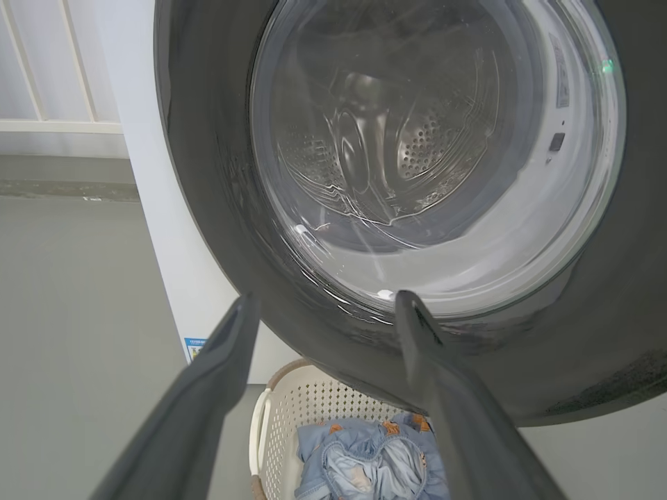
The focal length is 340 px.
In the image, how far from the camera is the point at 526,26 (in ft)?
1.03

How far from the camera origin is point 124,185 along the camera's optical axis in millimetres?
1034

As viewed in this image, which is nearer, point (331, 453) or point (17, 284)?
point (331, 453)

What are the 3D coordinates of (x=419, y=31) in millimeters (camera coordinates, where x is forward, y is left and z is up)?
(332, -85, 217)

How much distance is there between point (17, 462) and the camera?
1.543ft

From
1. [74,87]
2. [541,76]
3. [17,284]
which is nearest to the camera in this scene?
[541,76]

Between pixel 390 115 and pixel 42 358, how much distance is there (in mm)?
721

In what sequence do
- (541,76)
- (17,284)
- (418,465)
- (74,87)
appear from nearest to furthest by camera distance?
(541,76) → (418,465) → (17,284) → (74,87)

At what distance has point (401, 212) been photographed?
44.5cm

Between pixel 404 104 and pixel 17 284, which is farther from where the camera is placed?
pixel 17 284

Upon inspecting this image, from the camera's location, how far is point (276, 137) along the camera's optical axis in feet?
1.20

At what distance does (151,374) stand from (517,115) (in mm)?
674

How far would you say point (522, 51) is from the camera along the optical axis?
1.077 ft

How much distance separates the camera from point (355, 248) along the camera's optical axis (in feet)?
1.47

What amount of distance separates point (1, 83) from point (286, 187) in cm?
115.9

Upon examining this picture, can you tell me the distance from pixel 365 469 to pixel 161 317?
19.36 inches

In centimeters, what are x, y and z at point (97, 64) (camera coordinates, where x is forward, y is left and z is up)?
(93.4, 66.4, 52.3)

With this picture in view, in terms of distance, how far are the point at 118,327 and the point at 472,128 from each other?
71.1cm

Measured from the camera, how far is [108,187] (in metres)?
1.04

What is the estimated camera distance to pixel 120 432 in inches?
20.26

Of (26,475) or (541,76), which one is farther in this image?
(26,475)

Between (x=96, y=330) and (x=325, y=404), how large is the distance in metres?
0.48

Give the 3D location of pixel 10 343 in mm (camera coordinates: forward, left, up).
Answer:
(628, 608, -176)
